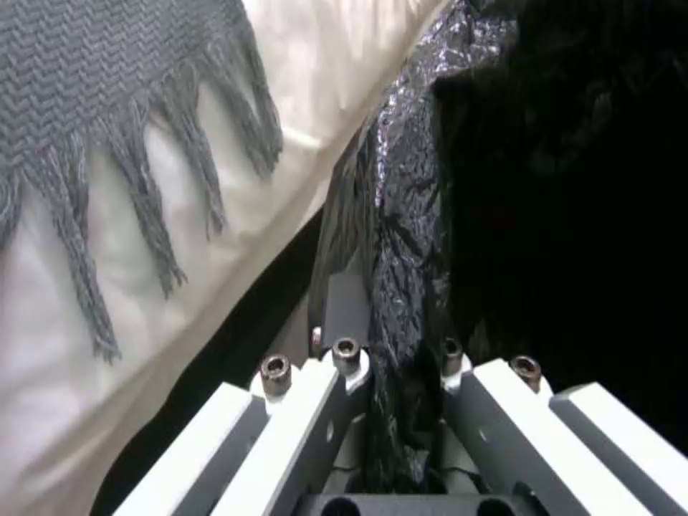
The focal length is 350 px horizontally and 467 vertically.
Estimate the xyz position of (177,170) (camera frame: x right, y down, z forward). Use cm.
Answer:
(-12.8, -5.2, 26.7)

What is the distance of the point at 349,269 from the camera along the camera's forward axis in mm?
126

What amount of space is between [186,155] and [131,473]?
198 mm

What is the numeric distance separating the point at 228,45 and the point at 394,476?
30.3 centimetres

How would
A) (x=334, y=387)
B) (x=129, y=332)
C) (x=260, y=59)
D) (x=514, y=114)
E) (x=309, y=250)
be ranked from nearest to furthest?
(x=334, y=387), (x=514, y=114), (x=129, y=332), (x=260, y=59), (x=309, y=250)

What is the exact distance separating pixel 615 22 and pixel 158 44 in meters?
0.29

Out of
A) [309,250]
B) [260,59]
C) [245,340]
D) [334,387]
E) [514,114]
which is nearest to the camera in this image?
[334,387]

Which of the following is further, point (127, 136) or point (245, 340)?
point (245, 340)

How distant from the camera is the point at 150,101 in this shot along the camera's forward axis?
25.8cm

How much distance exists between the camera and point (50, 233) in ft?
0.68

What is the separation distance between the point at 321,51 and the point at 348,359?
38.5 centimetres

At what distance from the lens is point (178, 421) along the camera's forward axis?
0.33 metres

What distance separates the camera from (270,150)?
0.33m

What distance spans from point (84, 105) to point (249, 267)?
6.34 inches

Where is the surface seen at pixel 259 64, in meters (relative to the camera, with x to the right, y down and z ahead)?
(-0.079, -0.137, 0.326)

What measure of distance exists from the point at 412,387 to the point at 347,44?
441mm

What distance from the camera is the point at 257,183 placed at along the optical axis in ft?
1.05

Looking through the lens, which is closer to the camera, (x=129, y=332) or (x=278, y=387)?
(x=278, y=387)

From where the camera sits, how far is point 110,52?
24.2cm

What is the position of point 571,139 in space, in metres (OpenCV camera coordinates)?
(0.110, -0.044, 0.170)

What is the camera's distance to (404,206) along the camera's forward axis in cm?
10.5

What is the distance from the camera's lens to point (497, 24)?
12.9 centimetres

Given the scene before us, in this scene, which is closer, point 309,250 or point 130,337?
point 130,337
